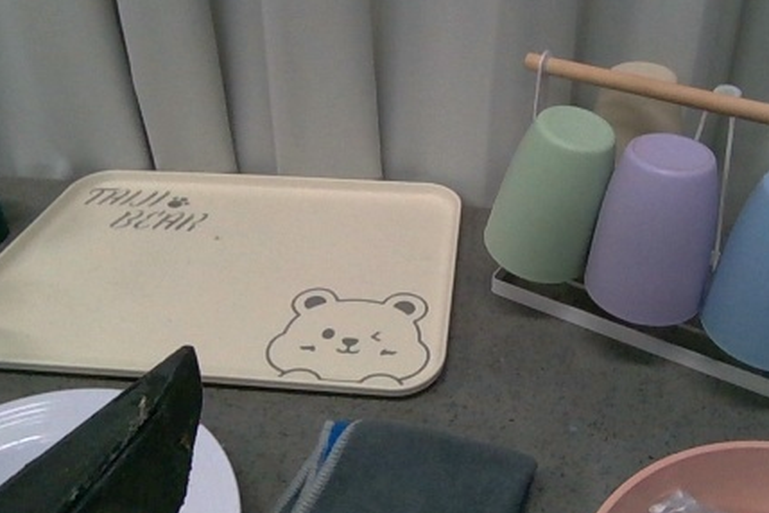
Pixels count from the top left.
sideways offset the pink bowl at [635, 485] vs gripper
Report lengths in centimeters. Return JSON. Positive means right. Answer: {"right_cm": 8}
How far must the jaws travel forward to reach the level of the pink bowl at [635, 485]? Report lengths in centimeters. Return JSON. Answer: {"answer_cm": 12}
